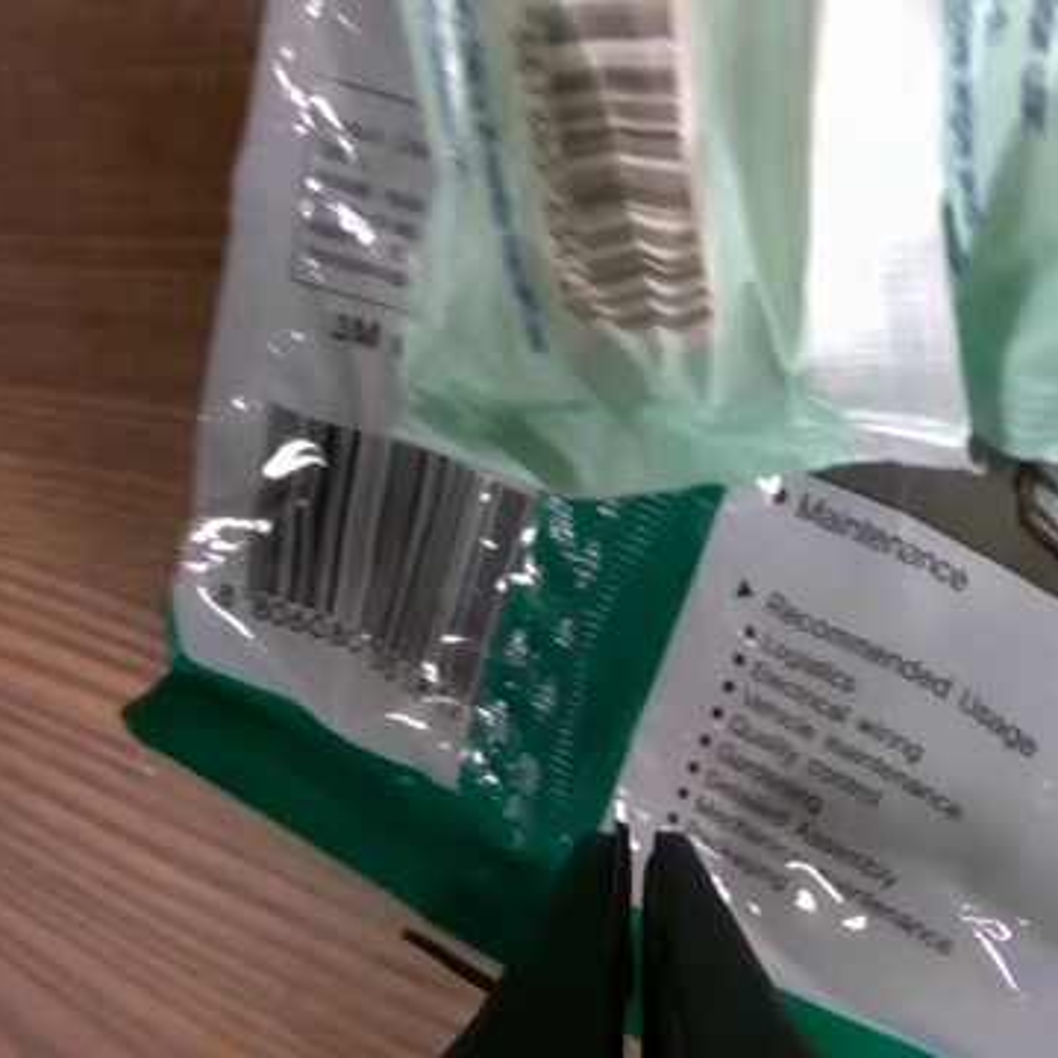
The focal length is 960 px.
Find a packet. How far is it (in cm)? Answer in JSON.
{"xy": [974, 692], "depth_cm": 9.1}
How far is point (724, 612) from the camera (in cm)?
10.5
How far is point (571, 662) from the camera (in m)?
0.113
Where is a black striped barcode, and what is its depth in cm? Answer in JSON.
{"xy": [601, 63], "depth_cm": 6.5}
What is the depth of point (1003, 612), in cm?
8.8
